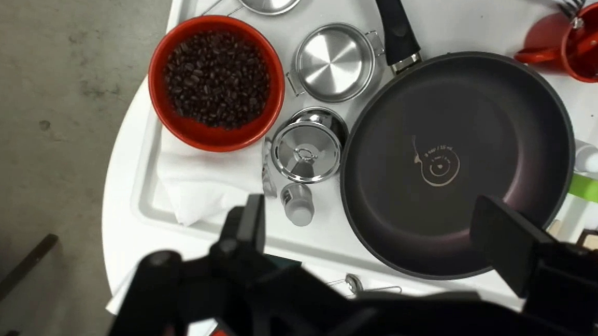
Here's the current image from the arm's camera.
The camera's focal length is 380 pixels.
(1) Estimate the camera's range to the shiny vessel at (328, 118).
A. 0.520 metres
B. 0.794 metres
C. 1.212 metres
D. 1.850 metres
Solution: A. 0.520 metres
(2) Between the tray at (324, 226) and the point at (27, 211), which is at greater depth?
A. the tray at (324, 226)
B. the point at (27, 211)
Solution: B. the point at (27, 211)
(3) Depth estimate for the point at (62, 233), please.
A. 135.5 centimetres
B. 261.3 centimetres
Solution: A. 135.5 centimetres
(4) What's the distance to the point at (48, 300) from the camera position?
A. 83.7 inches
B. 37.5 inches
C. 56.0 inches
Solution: C. 56.0 inches
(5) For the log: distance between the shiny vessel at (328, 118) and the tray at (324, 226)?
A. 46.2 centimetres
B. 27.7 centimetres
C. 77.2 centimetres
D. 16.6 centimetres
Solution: D. 16.6 centimetres
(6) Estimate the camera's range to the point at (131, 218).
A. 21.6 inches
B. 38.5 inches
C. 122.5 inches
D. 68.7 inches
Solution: A. 21.6 inches
